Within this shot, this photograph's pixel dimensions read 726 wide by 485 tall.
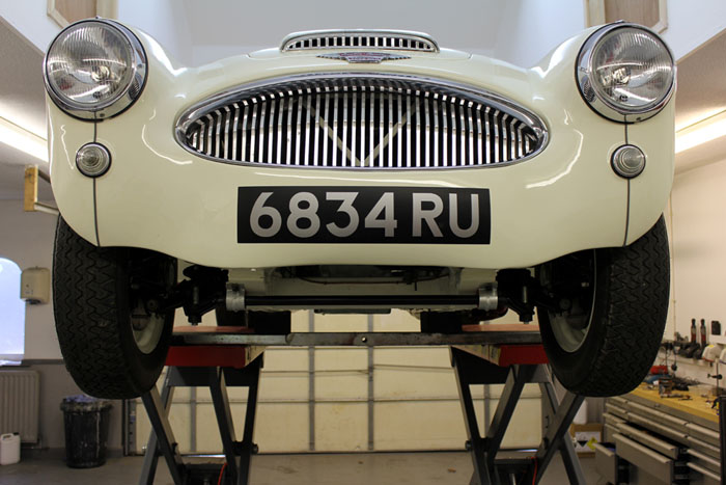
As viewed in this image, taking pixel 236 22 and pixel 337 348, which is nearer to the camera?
pixel 236 22

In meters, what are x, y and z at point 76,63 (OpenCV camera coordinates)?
(-0.58, -0.36, 1.13)

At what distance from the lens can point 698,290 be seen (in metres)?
5.65

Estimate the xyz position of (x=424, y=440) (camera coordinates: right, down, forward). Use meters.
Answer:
(0.83, 2.65, 7.53)

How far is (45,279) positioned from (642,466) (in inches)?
285

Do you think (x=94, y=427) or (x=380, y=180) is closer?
(x=380, y=180)

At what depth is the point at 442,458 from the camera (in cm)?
734

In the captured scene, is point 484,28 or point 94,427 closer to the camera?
point 484,28

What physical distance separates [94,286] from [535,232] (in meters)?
0.95

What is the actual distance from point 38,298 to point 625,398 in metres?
7.13

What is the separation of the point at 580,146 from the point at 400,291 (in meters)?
0.59

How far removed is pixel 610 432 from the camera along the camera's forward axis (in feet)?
18.8

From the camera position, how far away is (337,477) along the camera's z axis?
21.8 ft

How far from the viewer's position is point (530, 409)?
7.61 metres

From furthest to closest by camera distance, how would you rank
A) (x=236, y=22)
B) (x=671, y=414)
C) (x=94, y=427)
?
(x=94, y=427) → (x=236, y=22) → (x=671, y=414)

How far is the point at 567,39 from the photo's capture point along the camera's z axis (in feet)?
4.22

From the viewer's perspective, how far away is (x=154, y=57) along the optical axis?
3.93 feet

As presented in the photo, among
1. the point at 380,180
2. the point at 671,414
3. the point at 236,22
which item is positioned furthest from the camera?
the point at 236,22

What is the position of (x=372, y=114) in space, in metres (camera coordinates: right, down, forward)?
(0.02, -0.27, 1.21)

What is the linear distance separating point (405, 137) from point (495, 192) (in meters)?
0.23

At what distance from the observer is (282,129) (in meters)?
1.20

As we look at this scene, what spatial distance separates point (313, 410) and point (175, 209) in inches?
266

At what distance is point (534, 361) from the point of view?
7.07ft
